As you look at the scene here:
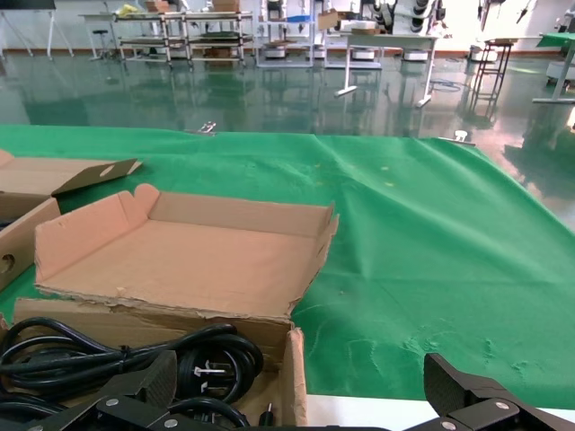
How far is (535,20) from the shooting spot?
4.298 metres

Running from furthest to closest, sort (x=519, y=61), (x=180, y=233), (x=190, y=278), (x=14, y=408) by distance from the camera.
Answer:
1. (x=519, y=61)
2. (x=180, y=233)
3. (x=190, y=278)
4. (x=14, y=408)

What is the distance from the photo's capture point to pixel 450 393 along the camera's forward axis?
126mm

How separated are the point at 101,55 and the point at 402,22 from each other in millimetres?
4834

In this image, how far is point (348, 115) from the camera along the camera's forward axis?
3224 millimetres

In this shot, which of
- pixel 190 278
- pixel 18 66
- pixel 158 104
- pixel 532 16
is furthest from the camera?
pixel 18 66

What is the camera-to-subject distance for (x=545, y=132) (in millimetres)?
2745

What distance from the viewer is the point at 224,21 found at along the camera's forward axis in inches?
206.66

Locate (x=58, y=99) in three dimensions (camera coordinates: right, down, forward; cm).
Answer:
(-254.3, -130.6, 384.0)

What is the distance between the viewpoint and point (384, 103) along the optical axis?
11.413 ft

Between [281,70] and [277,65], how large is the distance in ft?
0.680

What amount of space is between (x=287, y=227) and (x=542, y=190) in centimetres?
210.0

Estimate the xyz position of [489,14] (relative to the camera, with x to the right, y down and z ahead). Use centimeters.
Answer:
(234.0, -237.6, 407.3)

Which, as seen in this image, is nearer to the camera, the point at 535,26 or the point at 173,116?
the point at 173,116

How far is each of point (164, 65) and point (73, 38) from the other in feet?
5.649

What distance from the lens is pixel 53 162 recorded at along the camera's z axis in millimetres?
615

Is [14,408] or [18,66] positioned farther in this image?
[18,66]

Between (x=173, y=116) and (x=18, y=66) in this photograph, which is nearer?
(x=173, y=116)

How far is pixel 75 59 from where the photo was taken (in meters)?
5.627

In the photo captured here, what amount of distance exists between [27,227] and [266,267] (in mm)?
259

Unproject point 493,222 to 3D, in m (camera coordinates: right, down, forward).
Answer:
(0.261, 0.006, 0.446)

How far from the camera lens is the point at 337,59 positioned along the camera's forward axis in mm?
4863

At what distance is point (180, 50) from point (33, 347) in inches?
234.83
